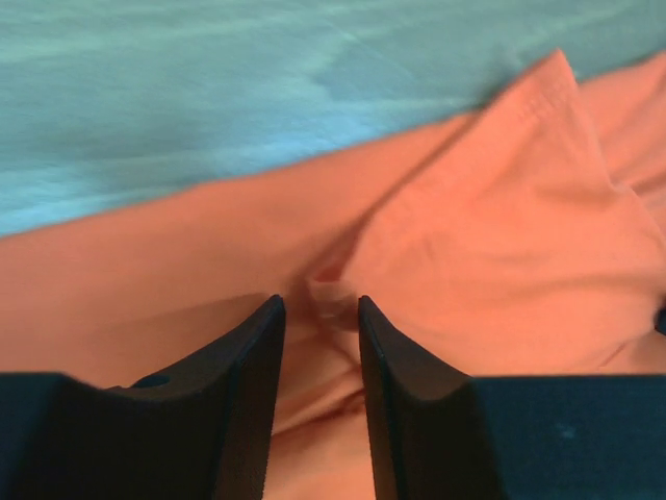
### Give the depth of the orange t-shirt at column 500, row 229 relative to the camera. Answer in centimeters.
18.5

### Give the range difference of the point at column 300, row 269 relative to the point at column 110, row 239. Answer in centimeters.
2.7

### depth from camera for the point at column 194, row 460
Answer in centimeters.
6.2

